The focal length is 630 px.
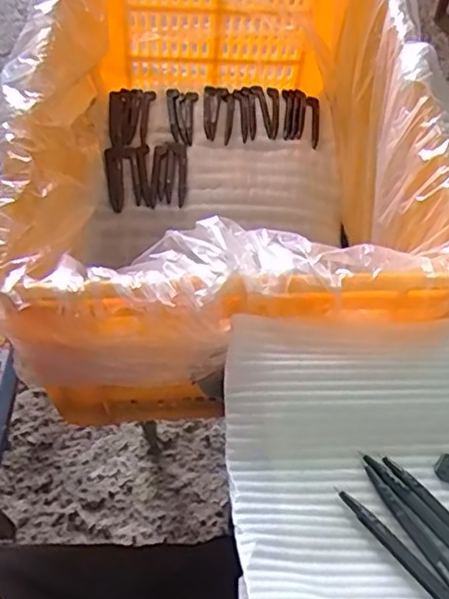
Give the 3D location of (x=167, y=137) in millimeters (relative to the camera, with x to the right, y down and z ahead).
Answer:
(-72, -205, 783)

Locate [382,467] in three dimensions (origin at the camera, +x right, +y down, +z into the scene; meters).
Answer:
(0.096, 0.102, 0.390)

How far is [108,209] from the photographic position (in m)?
0.749

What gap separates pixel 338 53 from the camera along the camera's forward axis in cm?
71.7

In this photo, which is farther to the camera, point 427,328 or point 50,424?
point 50,424

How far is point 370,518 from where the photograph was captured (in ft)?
1.215

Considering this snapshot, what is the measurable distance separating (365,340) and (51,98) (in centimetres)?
32.0

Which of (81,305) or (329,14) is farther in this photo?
(329,14)

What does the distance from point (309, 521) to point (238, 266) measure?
0.162 meters

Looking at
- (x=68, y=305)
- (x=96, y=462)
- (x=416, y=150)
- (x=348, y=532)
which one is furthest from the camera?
(x=96, y=462)

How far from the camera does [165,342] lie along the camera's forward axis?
432 mm

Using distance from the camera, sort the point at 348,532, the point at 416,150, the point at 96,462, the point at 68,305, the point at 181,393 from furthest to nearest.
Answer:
the point at 96,462 > the point at 181,393 > the point at 416,150 > the point at 68,305 > the point at 348,532

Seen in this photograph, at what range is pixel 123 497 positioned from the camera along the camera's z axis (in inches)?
35.55

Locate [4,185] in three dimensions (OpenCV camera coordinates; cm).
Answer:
(-16.0, -8.3, 45.5)

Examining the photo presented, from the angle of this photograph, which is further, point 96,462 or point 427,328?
point 96,462

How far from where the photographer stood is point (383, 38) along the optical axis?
1.959 ft

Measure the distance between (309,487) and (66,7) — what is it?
48.4cm

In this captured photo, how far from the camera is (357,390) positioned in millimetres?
408

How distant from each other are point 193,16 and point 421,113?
362mm

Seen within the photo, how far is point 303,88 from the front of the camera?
2.776ft

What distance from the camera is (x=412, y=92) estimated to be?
0.527 meters

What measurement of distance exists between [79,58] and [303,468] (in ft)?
1.374

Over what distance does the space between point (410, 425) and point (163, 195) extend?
430 mm
